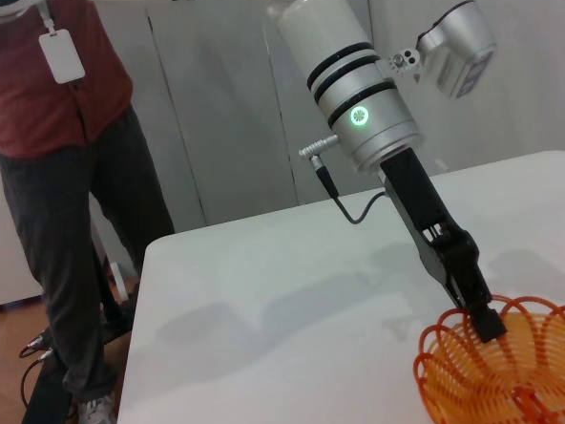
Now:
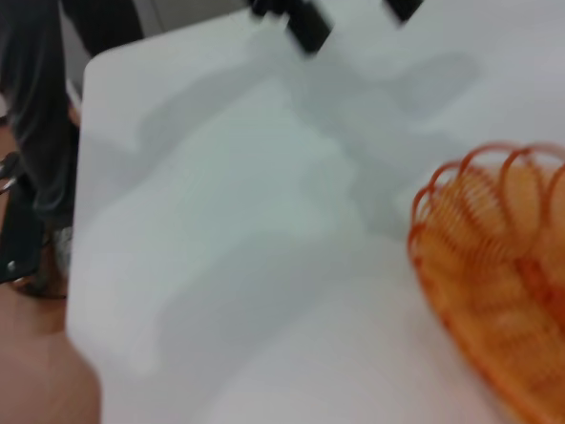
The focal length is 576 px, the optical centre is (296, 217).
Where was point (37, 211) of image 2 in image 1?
[67, 385]
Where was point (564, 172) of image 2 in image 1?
[553, 316]
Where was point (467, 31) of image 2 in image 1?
[474, 217]
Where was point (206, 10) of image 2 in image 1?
[248, 206]
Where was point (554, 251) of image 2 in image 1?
[549, 384]
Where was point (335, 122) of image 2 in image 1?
[361, 283]
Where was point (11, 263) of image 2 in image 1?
out of view
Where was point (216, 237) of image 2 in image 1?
[253, 371]
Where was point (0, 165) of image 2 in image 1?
[40, 337]
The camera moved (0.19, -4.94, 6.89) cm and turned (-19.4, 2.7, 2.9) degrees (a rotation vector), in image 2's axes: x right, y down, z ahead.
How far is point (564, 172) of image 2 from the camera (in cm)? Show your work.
In image 1: (553, 316)
Lens distortion: small
Without the rotation = (553, 316) rotated by (19.4, -2.7, -2.9) degrees = (521, 107)
Disparity in y = 107 − 172 = -65 px
Pixels from centre = 107 − 217 = -110 px
Depth = (focal length × move down − pixels from centre × move ahead) / disparity = (576 × (-4.94) − (-110) × 6.89) / (-65) = (-2845.44 − (-757.9)) / (-65) = -2087.54 / (-65) = 32.1 cm
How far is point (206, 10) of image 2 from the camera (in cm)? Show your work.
In image 1: (248, 206)
Lens distortion: small
Without the rotation = (248, 206) rotated by (19.4, -2.7, -2.9) degrees = (210, 5)
Disparity in y = 5 − 10 = -5 px, too small to triangulate
Depth by eye ≈ 203.9 cm
